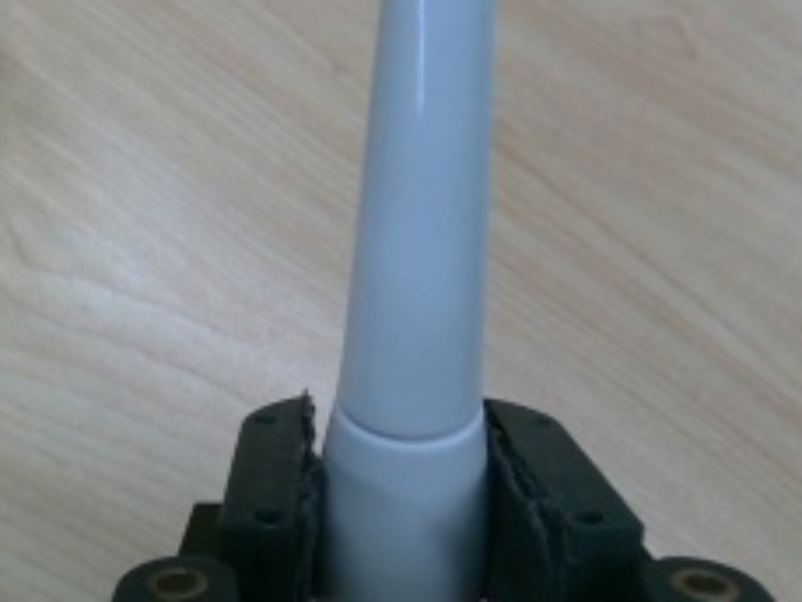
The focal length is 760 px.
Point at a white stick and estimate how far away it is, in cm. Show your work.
Pixel: (404, 442)
Opposite edges: (339, 408), (482, 417)
Size in the image = √((482 - 339)² + (417 - 408)²) = 143 px
True size ≈ 1.6 cm
Distance = focal length · true size / size in the image = 760 · 1.6 / 143 = 8.5 cm
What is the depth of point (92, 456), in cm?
19.7
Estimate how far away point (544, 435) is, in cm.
9.2
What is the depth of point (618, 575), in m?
0.074
